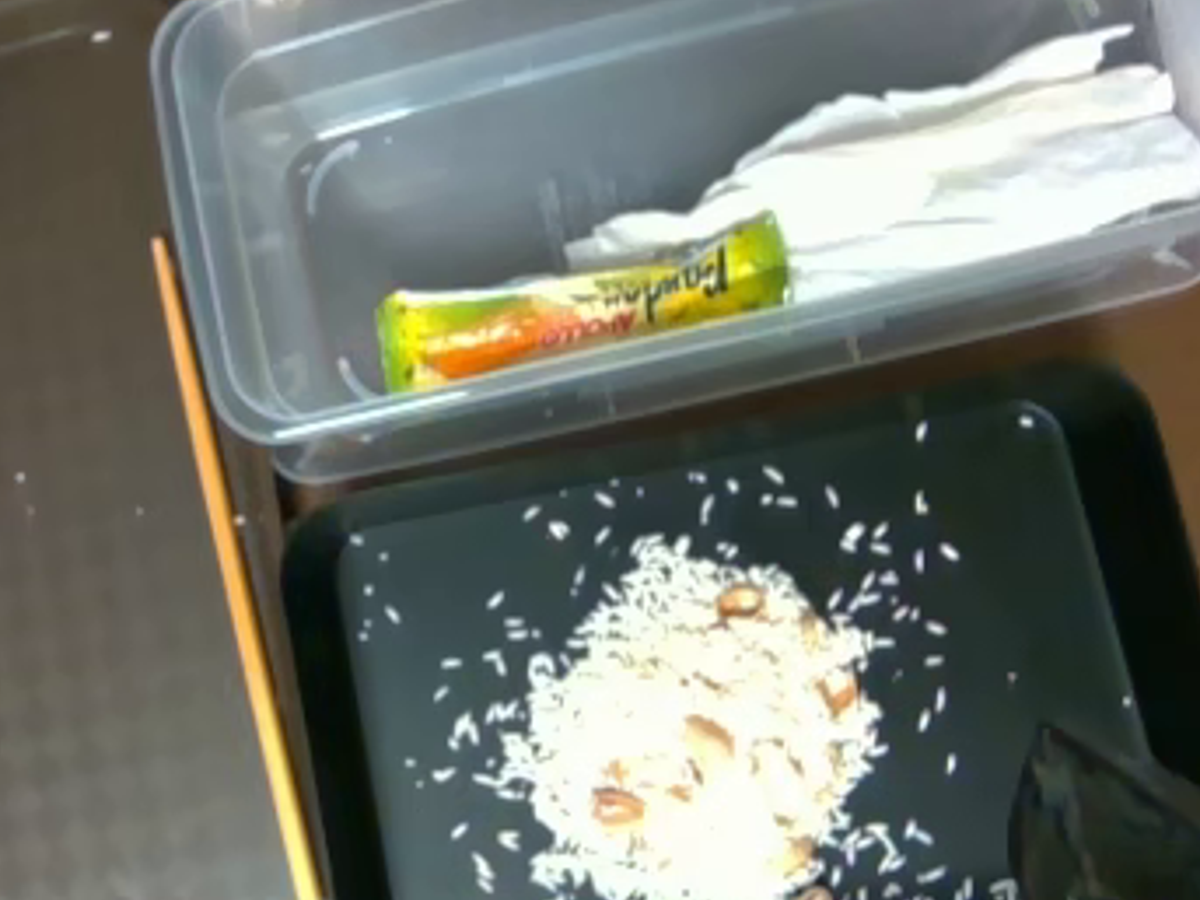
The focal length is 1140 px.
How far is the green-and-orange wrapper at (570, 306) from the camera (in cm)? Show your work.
Real size ≈ 13.2 cm
Opposite edges: (382, 346), (786, 261)
Apparent size = √((786 − 382)² + (346 − 261)²) = 413 px
Depth = focal length × real size / apparent size = 1140 × 13.2 / 413 = 36.4 cm
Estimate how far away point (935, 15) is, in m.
0.388
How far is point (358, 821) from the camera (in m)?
0.380
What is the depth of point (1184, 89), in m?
0.356
